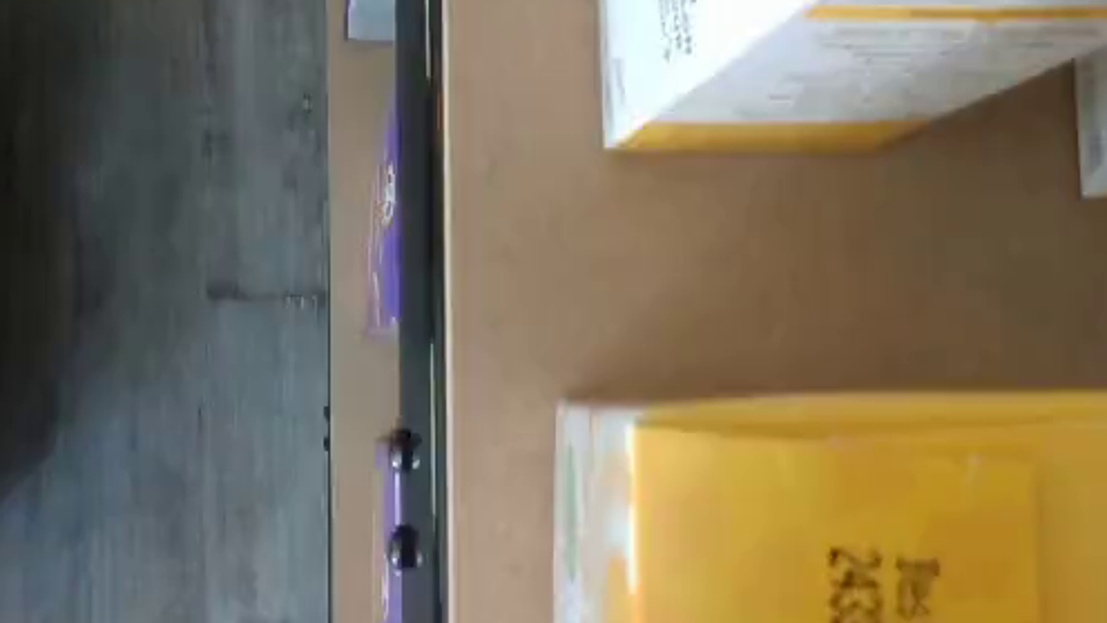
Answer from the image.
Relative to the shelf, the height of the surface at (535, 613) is 0 in.
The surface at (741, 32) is 3 in above the shelf.
